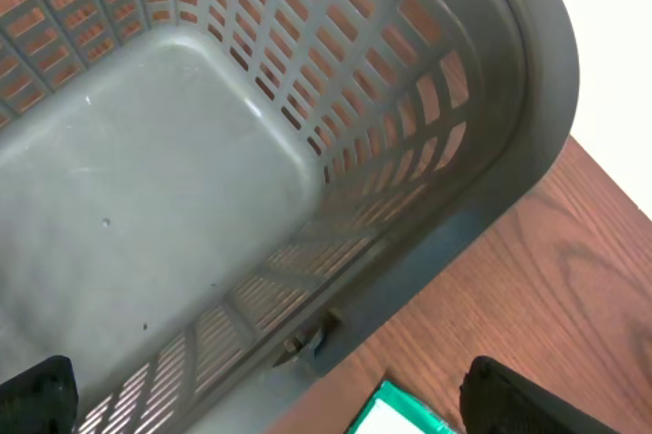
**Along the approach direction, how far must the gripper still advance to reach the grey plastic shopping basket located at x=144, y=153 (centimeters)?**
33.0

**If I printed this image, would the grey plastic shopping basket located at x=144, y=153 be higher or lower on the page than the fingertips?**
higher

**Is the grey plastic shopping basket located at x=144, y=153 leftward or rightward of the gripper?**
left

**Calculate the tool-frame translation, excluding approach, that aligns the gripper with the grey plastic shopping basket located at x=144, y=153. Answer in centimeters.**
left: 11.5 and down: 5.3

